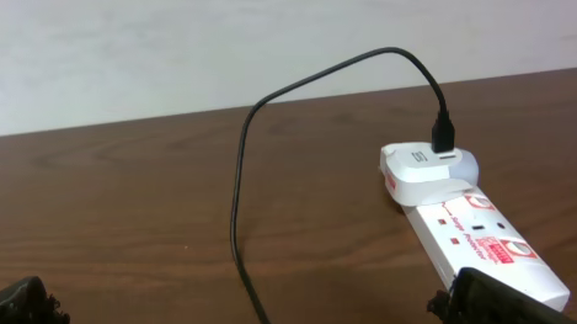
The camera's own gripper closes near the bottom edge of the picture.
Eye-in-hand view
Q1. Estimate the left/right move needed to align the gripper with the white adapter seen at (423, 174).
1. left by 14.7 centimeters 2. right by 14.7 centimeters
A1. 2.

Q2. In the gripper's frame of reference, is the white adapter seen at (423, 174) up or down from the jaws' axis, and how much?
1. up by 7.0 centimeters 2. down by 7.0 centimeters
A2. 2.

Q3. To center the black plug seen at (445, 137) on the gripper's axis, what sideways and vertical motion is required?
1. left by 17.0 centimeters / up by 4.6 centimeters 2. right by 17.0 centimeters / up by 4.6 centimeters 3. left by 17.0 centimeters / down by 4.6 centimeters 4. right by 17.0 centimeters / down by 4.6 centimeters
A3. 4.

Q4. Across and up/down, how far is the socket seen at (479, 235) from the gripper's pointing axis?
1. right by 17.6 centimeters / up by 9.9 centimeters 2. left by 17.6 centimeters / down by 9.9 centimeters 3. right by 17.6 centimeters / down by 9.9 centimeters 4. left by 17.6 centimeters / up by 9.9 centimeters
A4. 3.

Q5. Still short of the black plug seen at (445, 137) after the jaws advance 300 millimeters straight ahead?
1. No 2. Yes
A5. 1.

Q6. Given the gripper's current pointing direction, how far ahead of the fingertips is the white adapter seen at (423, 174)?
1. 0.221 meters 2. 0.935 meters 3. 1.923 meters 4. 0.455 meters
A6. 1.

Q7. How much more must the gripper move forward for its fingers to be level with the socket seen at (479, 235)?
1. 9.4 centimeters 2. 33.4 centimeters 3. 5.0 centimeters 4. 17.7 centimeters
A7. 4.

